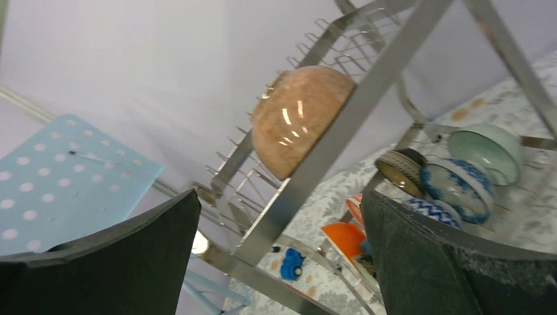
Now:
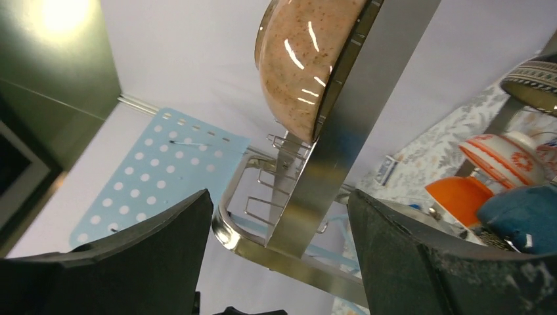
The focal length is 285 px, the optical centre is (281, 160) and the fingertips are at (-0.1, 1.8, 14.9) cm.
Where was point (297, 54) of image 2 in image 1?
[301, 120]
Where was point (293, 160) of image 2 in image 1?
[223, 191]
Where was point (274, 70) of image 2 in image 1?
[279, 124]
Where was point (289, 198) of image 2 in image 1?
[263, 214]
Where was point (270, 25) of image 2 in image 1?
[280, 95]
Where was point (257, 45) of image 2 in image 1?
[263, 104]
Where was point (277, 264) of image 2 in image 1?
[233, 271]
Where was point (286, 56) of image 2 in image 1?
[293, 119]
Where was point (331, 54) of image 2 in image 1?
[322, 126]
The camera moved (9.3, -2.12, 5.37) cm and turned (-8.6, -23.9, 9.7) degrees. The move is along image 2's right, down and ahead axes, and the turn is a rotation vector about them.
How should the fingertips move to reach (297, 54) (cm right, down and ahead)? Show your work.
Same point in image 1: (301, 120)
Lens distortion: small
With the camera's turn undone = (301, 120) rotated by (8.6, 23.9, -9.7) degrees = (422, 52)
Shift in x = 422 - 297 = 125 px
Pixels from centre = 422 - 281 = 141 px
Depth = (focal length * move right - pixels from centre * move ahead) / shift = (285 * 9.3 - 141 * 5.37) / 125 = (2650.5 - 757.17) / 125 = 1893.33 / 125 = 15.1 cm
Right of the camera = (x - centre x) * depth / focal length = (297 - 281) * 15.1 / 285 = 0.8 cm
Down from the camera = (y - centre y) * depth / focal length = (54 - 160) * 15.1 / 285 = -5.6 cm
From the fingertips = (right, down, depth) - fingertips = (0.8, -5.6, 15.1) - (-0.1, 1.8, 14.9) = (0.9, -7.4, 0.2) cm
Would the fingertips close on that exact spot? no
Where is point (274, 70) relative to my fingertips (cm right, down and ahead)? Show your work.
Same point in image 1: (279, 124)
Lens distortion: small
With the camera's turn undone = (279, 124) rotated by (8.6, 23.9, -9.7) degrees = (395, 64)
Shift in x = 395 - 274 = 121 px
Pixels from centre = 395 - 281 = 114 px
Depth = (focal length * move right - pixels from centre * move ahead) / shift = (285 * 9.3 - 114 * 5.37) / 121 = (2650.5 - 612.18) / 121 = 2038.32 / 121 = 16.8 cm
Right of the camera = (x - centre x) * depth / focal length = (274 - 281) * 16.8 / 285 = -0.4 cm
Down from the camera = (y - centre y) * depth / focal length = (70 - 160) * 16.8 / 285 = -5.3 cm
From the fingertips = (right, down, depth) - fingertips = (-0.4, -5.3, 16.8) - (-0.1, 1.8, 14.9) = (-0.3, -7.1, 1.9) cm
Would the fingertips close on that exact spot? no
